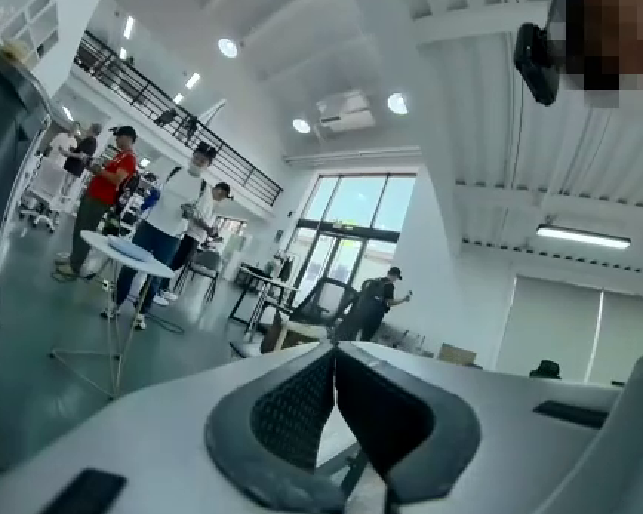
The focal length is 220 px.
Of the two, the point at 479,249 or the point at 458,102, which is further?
the point at 479,249

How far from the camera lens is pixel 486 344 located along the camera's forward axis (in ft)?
10.53

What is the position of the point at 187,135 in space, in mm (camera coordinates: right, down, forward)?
(-3430, -2974, 4673)

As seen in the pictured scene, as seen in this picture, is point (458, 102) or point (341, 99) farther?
point (341, 99)

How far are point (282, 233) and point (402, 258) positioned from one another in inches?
143.13

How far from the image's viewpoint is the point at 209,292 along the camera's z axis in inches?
139.95

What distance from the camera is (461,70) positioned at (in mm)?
1146

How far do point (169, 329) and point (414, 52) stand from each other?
301.2 centimetres

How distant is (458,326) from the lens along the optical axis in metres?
3.56

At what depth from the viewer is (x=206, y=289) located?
3.73m

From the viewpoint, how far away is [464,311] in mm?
3578

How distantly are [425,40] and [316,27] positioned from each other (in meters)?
3.91

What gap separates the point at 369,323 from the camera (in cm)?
238.8

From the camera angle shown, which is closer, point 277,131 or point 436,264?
point 436,264

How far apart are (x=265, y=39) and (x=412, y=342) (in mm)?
7066

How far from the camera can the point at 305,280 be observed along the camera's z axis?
5.95 meters

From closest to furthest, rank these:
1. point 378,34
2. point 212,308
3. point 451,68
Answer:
point 378,34, point 451,68, point 212,308

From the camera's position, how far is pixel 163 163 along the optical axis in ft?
15.21

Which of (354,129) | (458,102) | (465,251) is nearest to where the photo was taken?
(458,102)

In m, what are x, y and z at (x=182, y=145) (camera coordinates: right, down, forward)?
(-3.441, -2.640, 4.591)

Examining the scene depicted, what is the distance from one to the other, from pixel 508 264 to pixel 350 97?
4.88 metres

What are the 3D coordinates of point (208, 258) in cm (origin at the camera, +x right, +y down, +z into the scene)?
(-169.7, 4.4, 317.1)

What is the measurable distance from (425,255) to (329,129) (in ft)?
15.12
